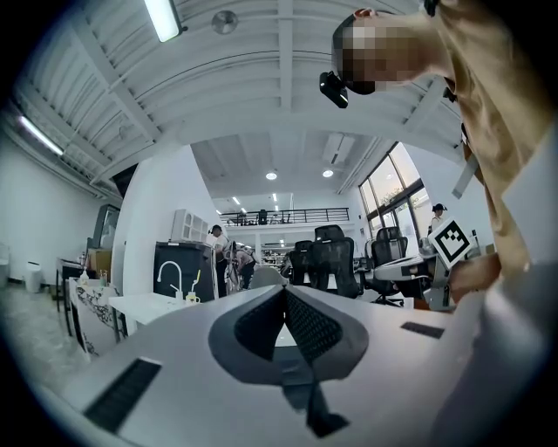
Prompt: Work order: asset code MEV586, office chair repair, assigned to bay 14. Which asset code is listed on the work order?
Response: The asset code listed is MEV586.

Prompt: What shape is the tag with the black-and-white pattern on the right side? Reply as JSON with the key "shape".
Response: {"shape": "square"}

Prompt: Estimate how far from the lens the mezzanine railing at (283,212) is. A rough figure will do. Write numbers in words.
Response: Six hundred ninety-eight centimetres.

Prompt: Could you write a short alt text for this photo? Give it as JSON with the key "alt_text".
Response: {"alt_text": "Fisheye view of a bright, high-ceilinged workspace with black office chairs, a gripper in the foreground and a person in a tan top leaning in from the right."}

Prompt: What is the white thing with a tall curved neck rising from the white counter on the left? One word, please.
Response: Faucet

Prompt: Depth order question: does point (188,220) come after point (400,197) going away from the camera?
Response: No.

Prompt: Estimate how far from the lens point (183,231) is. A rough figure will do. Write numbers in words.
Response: Two hundred thirty centimetres.

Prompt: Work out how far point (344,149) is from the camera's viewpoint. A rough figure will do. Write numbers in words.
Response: Four hundred eighty-four centimetres.

